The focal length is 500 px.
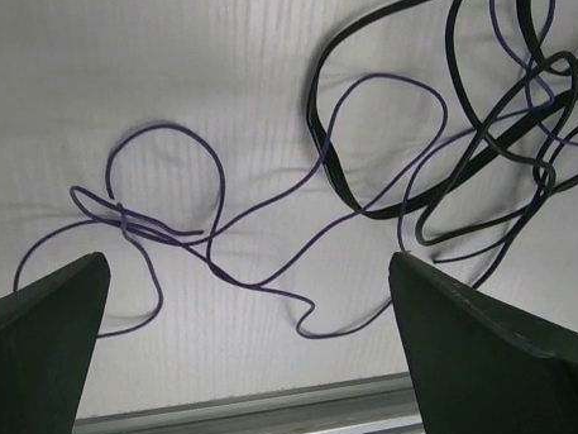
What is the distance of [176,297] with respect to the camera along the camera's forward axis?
23.8 centimetres

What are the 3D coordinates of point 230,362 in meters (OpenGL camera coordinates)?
(-0.032, -0.079, -0.269)

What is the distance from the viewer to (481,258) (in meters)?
0.292

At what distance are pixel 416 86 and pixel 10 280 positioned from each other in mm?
199

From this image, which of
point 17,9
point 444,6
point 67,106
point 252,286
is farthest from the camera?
point 252,286

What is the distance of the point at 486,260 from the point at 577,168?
69 mm

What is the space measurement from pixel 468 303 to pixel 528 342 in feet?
0.069

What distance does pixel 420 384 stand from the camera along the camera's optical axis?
125mm

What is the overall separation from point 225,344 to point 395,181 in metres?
0.121

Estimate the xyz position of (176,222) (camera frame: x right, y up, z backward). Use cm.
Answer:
(-5.0, -0.2, -21.9)

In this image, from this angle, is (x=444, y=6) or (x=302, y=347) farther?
(x=302, y=347)

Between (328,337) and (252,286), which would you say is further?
(328,337)

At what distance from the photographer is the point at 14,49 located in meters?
0.167

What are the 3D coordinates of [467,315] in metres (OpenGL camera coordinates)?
(0.034, -0.019, -0.098)

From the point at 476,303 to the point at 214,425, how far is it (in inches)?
9.01

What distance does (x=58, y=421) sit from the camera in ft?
0.356

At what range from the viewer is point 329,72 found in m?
0.210

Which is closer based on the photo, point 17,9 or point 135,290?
point 17,9

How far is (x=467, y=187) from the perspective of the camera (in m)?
0.264

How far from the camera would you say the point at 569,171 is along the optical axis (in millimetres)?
282

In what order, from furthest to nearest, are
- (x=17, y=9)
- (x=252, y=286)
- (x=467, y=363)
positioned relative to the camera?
(x=252, y=286)
(x=17, y=9)
(x=467, y=363)

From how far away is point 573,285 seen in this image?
332 millimetres

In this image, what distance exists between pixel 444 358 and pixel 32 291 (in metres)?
0.090
